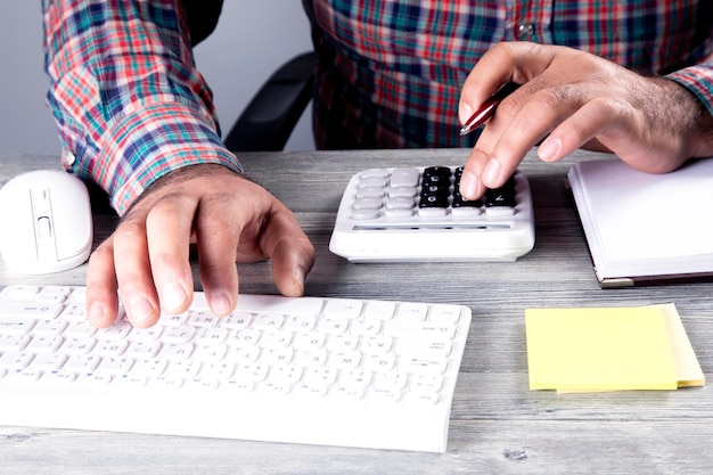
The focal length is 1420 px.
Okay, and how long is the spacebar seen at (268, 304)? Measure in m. Estimated 0.07 m.
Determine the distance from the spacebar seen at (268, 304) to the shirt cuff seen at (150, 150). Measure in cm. Around 19 cm, point to point.
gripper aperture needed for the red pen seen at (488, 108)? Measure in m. Approximately 0.01 m.
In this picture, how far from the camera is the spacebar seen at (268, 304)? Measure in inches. It's about 30 in away.
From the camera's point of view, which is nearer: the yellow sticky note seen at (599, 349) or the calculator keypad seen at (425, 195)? Closer: the yellow sticky note
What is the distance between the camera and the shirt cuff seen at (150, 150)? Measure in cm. 91 cm or so.
